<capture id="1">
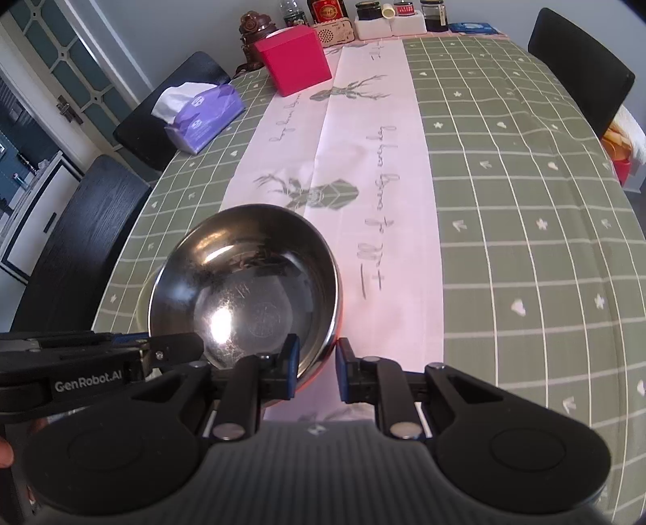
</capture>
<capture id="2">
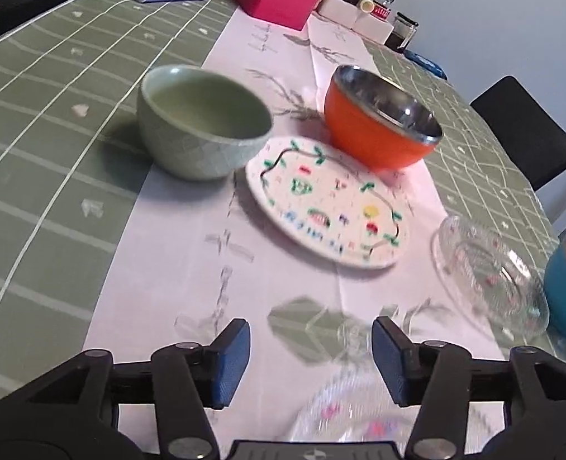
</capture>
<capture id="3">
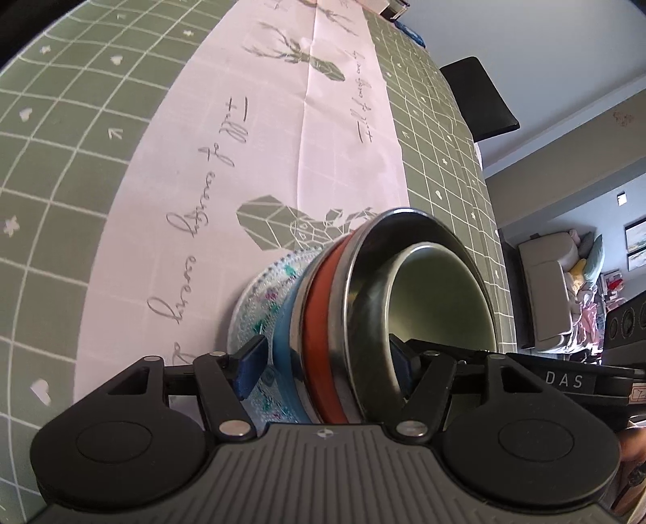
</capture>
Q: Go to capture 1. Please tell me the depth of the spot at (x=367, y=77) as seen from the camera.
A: Roughly 511 millimeters from the viewpoint.
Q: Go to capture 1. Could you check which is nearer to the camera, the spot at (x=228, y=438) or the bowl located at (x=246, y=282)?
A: I'd say the spot at (x=228, y=438).
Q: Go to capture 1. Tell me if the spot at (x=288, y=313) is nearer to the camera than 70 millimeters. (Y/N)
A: N
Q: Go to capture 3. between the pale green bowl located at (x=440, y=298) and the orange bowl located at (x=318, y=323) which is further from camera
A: My answer is the pale green bowl.
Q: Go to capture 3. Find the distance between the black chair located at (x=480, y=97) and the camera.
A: 674 millimeters, roughly.
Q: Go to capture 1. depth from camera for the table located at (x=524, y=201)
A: About 281 millimeters.
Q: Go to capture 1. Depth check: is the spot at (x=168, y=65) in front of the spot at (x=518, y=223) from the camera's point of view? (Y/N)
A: N
